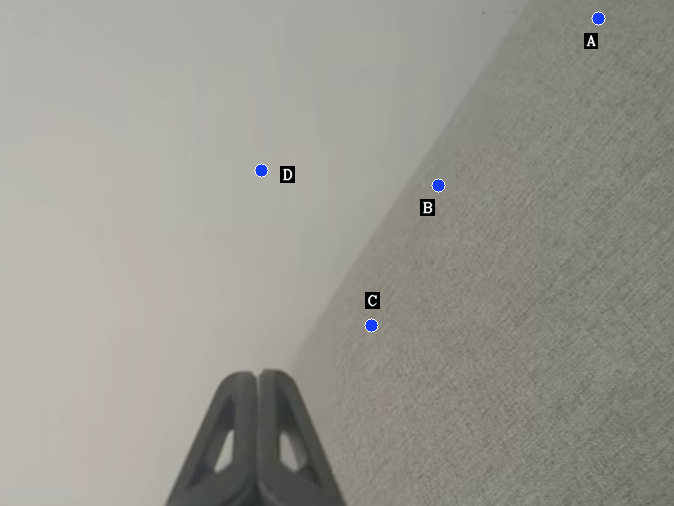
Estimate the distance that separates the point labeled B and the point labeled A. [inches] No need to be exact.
5 inches
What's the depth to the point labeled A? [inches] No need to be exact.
12 inches
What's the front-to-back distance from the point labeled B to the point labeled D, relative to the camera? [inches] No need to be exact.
9 inches
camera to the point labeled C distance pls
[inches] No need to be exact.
15 inches
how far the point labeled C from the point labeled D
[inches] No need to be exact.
11 inches
